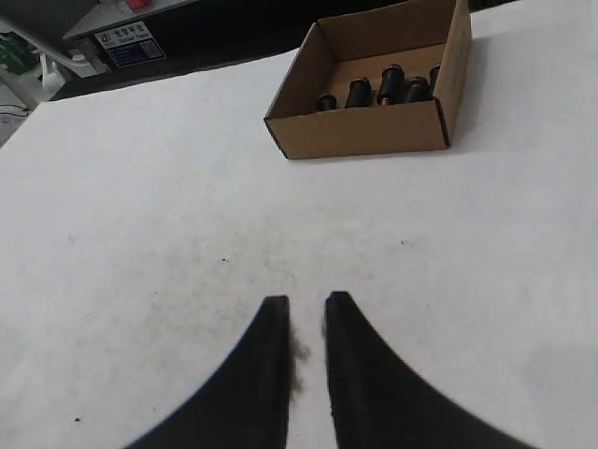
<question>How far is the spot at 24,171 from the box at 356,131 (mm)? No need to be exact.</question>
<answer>509 mm</answer>
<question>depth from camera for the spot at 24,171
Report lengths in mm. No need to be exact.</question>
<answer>638 mm</answer>
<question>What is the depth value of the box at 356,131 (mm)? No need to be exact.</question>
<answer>360 mm</answer>
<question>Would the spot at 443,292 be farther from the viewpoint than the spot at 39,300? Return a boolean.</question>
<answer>False</answer>
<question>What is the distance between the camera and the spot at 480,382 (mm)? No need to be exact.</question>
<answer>232 mm</answer>
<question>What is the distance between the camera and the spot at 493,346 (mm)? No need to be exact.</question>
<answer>241 mm</answer>
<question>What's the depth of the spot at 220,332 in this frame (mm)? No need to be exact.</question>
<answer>322 mm</answer>
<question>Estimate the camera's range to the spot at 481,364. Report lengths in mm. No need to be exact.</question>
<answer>238 mm</answer>
